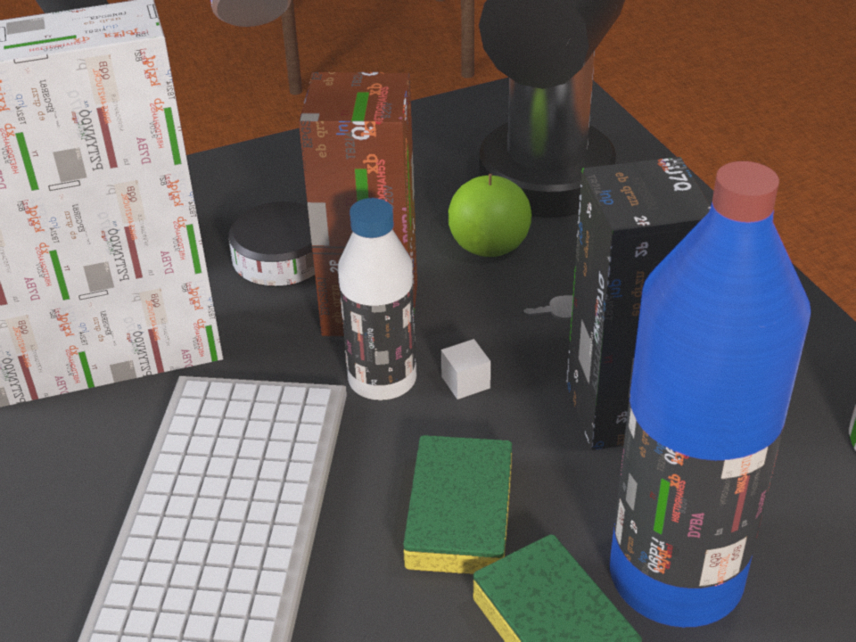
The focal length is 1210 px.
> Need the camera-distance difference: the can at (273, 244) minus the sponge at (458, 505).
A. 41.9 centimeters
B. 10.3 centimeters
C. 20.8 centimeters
C. 20.8 centimeters
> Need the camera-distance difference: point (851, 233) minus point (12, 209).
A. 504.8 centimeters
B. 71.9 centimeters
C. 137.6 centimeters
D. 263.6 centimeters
C. 137.6 centimeters
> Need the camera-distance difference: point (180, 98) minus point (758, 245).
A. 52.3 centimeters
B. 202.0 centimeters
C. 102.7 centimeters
B. 202.0 centimeters
